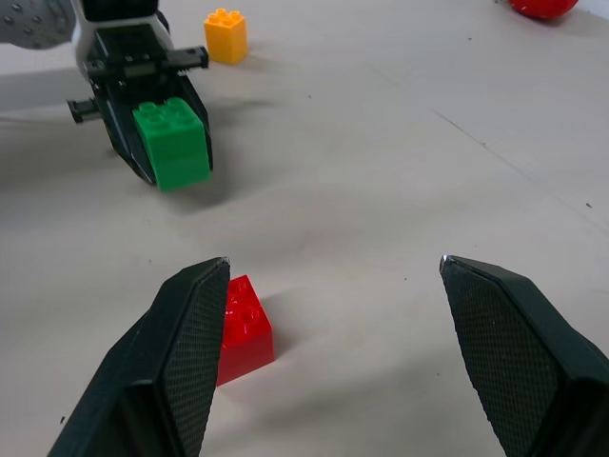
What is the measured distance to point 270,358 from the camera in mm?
173

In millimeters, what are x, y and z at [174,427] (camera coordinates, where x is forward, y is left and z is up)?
(62, 21, -33)

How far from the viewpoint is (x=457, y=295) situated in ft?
0.308

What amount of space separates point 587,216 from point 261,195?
225 mm

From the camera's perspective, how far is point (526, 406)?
0.217 ft

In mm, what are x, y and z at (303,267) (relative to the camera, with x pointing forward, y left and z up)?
(215, -2, -22)

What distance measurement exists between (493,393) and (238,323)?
9.9 centimetres

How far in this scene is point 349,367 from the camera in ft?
0.586

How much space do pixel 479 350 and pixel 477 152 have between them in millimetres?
256

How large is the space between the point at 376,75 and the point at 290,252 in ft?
0.781

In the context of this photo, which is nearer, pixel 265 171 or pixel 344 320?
pixel 344 320

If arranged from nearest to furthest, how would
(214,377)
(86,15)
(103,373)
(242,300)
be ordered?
(103,373) < (214,377) < (242,300) < (86,15)

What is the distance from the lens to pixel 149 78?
233 millimetres

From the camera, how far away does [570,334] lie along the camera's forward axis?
63 mm

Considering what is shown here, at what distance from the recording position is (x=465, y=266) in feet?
0.295

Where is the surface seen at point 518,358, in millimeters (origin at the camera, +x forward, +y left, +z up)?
(68, -40, -24)

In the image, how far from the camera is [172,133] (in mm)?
198

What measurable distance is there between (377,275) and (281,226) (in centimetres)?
6.6

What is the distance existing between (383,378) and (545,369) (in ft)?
0.399

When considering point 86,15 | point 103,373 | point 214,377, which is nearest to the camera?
point 103,373

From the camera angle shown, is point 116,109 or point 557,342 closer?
point 557,342

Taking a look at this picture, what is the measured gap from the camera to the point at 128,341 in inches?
2.52

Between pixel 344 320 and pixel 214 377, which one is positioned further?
pixel 344 320
